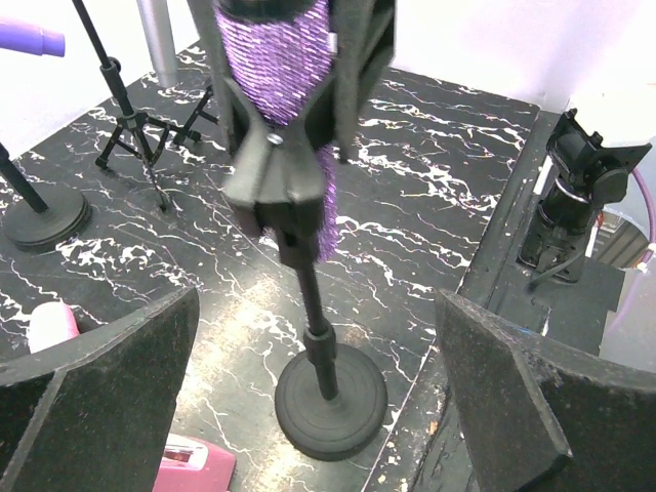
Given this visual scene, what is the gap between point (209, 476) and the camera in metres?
0.316

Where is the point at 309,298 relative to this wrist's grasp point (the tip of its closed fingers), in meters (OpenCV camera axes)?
(-0.005, 0.010, 0.077)

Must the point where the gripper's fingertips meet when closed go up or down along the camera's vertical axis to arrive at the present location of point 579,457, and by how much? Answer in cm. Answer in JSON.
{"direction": "down", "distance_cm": 1.8}

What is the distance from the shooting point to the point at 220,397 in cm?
40.2

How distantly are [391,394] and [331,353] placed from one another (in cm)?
15.1

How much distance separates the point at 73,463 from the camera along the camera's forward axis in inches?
2.93

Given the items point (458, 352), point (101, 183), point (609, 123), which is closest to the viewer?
point (458, 352)

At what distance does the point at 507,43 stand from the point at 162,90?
0.622m

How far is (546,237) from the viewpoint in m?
0.501

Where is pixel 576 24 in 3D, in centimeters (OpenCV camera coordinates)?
(39.2, -34.5, 60.7)

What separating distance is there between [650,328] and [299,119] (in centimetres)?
47.6

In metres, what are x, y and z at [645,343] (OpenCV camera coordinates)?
(0.343, 0.100, 0.419)

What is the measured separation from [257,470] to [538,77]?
73.3 cm

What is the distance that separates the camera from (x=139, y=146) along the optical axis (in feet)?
1.817

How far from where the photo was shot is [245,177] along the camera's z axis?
14.6cm

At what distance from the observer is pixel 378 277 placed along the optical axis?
483 millimetres

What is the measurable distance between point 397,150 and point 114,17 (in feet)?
1.828

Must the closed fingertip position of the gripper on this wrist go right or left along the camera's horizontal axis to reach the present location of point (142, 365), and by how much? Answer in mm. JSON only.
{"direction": "left", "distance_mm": 44}

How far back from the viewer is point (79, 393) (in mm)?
75

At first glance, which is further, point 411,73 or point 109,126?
point 411,73

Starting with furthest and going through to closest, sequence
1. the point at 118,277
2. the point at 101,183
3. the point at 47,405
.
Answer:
1. the point at 101,183
2. the point at 118,277
3. the point at 47,405

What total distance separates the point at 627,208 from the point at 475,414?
0.569m

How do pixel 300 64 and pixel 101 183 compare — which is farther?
pixel 101 183

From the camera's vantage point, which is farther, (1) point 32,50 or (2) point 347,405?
(1) point 32,50

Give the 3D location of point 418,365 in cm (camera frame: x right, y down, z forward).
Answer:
(10.2, 12.0, 41.5)

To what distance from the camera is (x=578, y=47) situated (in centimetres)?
62.7

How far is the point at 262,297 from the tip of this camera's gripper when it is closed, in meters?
0.331
